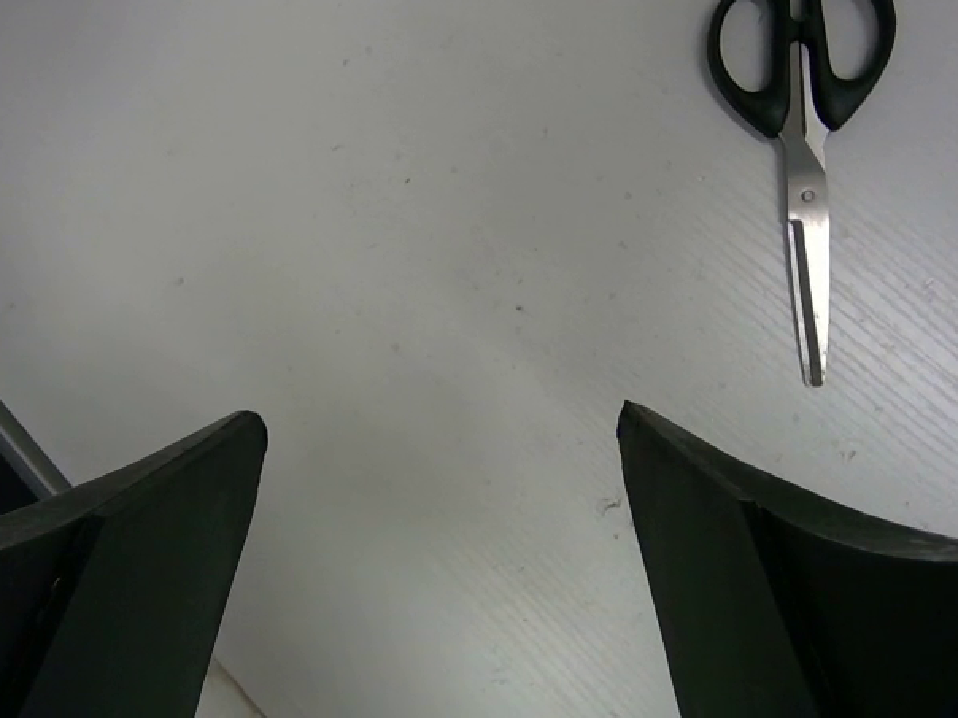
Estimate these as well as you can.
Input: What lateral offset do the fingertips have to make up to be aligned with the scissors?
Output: right by 13.6 centimeters
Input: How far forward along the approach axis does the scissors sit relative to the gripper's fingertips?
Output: approx. 13.8 centimeters
